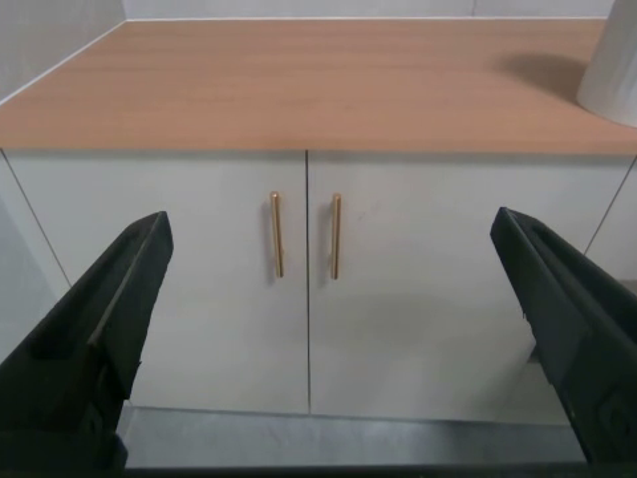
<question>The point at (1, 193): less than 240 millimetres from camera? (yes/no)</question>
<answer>no</answer>
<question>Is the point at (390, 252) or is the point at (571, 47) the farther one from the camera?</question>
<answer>Probably the point at (571, 47).</answer>
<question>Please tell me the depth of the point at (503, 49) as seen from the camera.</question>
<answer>It's about 757 millimetres away.</answer>
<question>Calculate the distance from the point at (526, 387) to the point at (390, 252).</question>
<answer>My estimate is 437 millimetres.</answer>
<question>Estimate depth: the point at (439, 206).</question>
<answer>551 millimetres.</answer>
